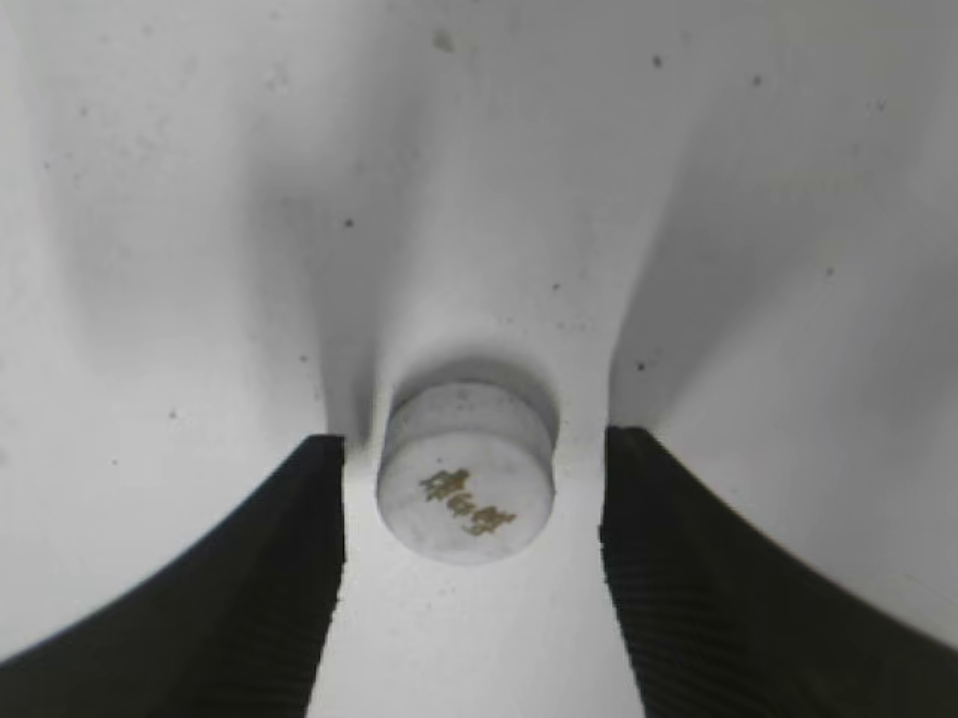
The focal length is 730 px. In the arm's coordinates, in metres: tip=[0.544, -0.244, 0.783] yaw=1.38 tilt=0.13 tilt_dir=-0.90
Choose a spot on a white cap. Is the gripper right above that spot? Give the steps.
White cap: pixel (466, 471)
Spot straight below the gripper: (475, 485)
Offset right in the picture ~ -0.001 m
Offset up in the picture ~ 0.005 m
Picture right, in the arm's axes = (cos(yaw), sin(yaw)) = (cos(1.38), sin(1.38)) = (0.190, 0.982)
Picture up, in the arm's axes = (-sin(yaw), cos(yaw)) = (-0.982, 0.190)
Move = offset right * picture right + offset up * picture up = -0.001 * (0.190, 0.982) + 0.005 * (-0.982, 0.190) = (-0.005, 0.000) m
Goal = tip + move = (0.544, -0.244) + (-0.005, 0.000) = (0.539, -0.244) m
Distance to move = sqrt((-0.005)**2 + 0.000**2) = 0.005 m
Lined up (within 0.02 m)? 0.005 < 0.02, so yes
